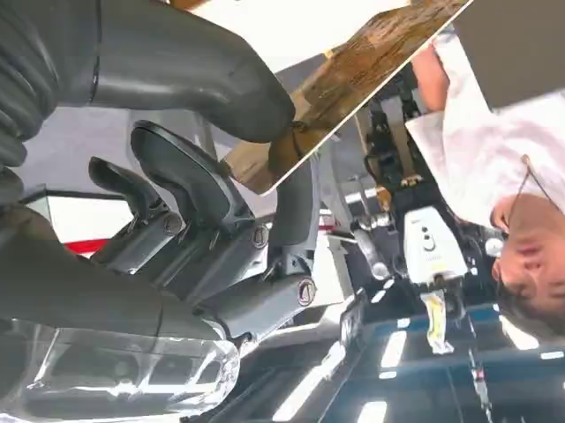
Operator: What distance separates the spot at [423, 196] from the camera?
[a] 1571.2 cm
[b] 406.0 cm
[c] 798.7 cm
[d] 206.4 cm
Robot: d
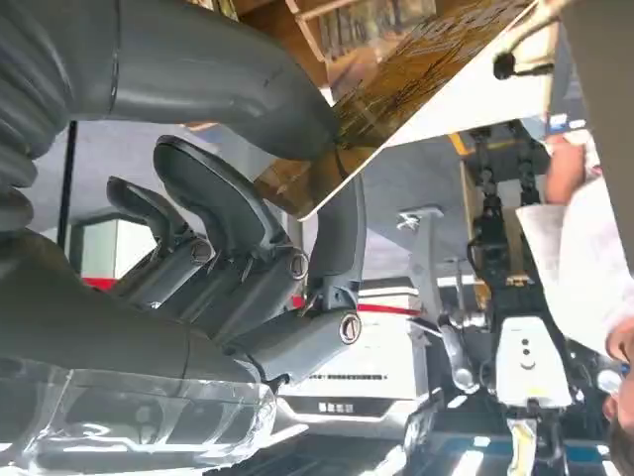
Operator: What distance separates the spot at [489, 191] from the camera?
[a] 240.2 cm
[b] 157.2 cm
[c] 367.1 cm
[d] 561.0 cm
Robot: a
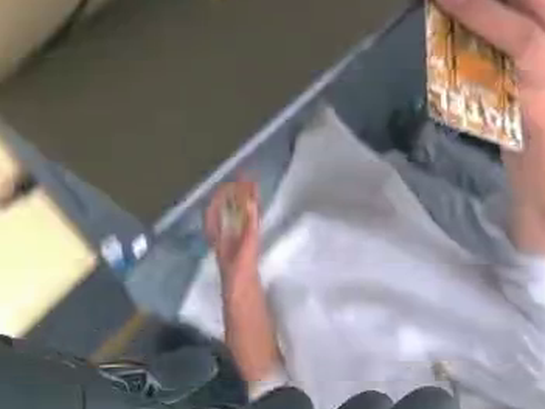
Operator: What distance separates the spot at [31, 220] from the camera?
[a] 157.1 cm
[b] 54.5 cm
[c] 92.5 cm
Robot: b
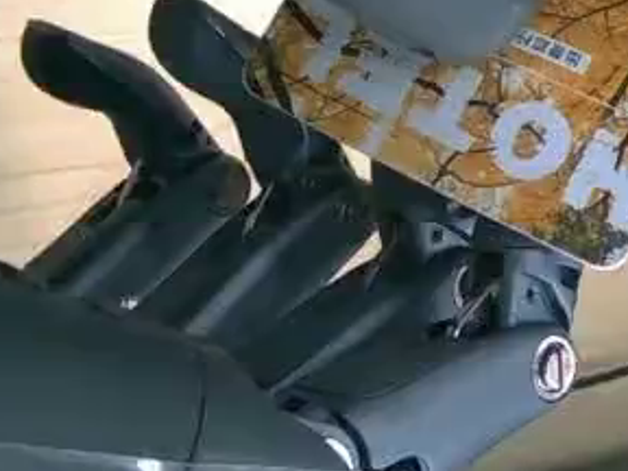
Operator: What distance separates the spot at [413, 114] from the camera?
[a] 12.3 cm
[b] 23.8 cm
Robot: a
